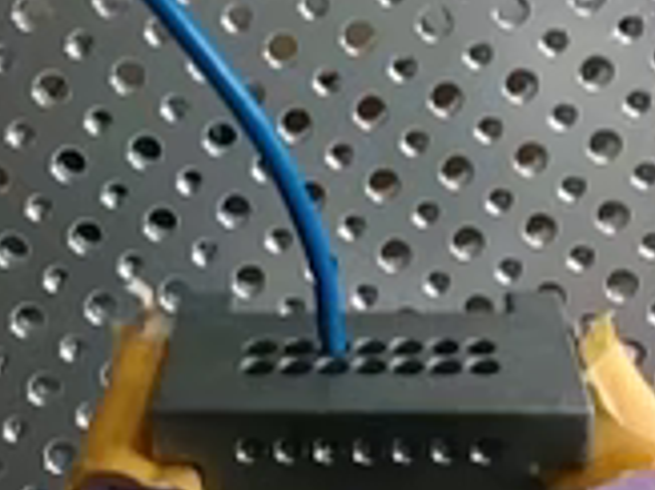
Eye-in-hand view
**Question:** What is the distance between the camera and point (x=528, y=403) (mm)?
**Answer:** Somewhere near 113mm.

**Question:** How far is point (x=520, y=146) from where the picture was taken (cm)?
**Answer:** I'd say 32.0cm.

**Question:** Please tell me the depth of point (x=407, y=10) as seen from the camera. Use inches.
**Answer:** Point (x=407, y=10) sits about 12.1in away.

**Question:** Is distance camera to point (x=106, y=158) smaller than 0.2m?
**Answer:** No.

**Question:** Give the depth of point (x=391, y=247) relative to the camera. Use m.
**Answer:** 0.332m from the camera.

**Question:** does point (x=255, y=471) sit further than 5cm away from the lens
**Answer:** Yes.

